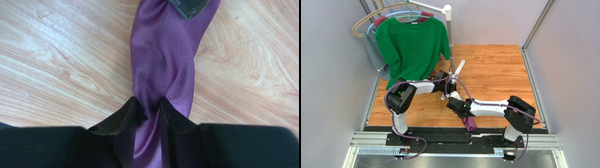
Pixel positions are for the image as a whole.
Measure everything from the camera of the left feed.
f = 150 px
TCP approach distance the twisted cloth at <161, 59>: 2 centimetres
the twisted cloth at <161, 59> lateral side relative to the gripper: right
